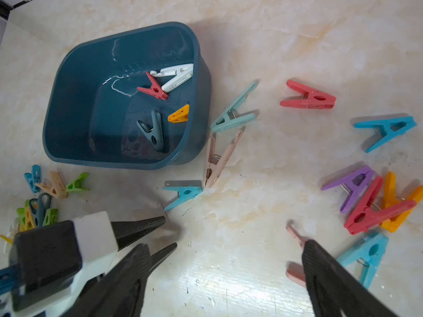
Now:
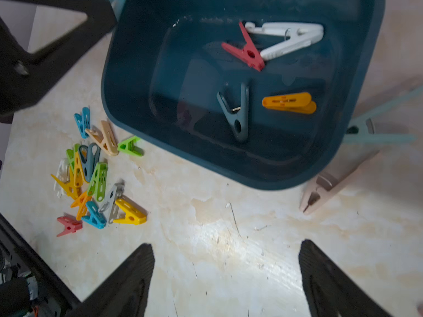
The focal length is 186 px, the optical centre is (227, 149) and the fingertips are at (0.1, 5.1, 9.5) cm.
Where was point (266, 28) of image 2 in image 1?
[163, 72]
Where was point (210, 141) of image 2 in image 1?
[139, 158]
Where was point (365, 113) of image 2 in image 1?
[226, 108]
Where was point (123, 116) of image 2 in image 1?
[63, 155]
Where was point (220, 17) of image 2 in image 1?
[135, 71]
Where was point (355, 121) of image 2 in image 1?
[222, 115]
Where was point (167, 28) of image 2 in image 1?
[98, 86]
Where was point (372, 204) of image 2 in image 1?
[247, 165]
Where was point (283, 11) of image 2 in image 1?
[171, 60]
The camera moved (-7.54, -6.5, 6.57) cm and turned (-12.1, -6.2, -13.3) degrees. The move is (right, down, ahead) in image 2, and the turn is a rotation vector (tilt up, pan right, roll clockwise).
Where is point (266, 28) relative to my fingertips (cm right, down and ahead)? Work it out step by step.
In image 1: (163, 72)
Lens distortion: small
With the camera's turn undone = (163, 72) rotated by (12.1, 6.2, 13.3) degrees = (204, 12)
Disparity in x = 204 − 266 = -62 px
Pixels from centre = 204 − 227 = -23 px
Depth = (focal length × move right − pixels from centre × move ahead) ÷ disparity = (186 × (-7.54) − (-23) × 6.57) ÷ (-62) = (-1402.44 − (-151.11)) ÷ (-62) = -1251.33 ÷ (-62) = 20.2 cm
Right of the camera ≈ 4.2 cm
Down from the camera ≈ -12.2 cm
From the fingertips = (right, down, depth) − fingertips = (4.2, -12.2, 20.2) − (0.1, 5.1, 9.5) = (4.1, -17.3, 10.7) cm
Between the fingers? no
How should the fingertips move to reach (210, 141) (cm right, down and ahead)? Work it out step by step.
In image 1: (139, 158)
Lens distortion: small
With the camera's turn undone = (139, 158) rotated by (12.1, 6.2, 13.3) degrees = (166, 101)
Disparity in x = 166 − 210 = -44 px
Pixels from centre = 166 − 227 = -61 px
Depth = (focal length × move right − pixels from centre × move ahead) ÷ disparity = (186 × (-7.54) − (-61) × 6.57) ÷ (-44) = (-1402.44 − (-400.77)) ÷ (-44) = -1001.67 ÷ (-44) = 22.8 cm
Right of the camera = (x − centre x) × depth ÷ focal length = (210 − 227) × 22.8 ÷ 186 = -2.1 cm
Down from the camera = (y − centre y) × depth ÷ focal length = (141 − 149) × 22.8 ÷ 186 = -1.0 cm
From the fingertips = (right, down, depth) − fingertips = (-2.1, -1.0, 22.8) − (0.1, 5.1, 9.5) = (-2.2, -6.1, 13.3) cm
Between the fingers? no
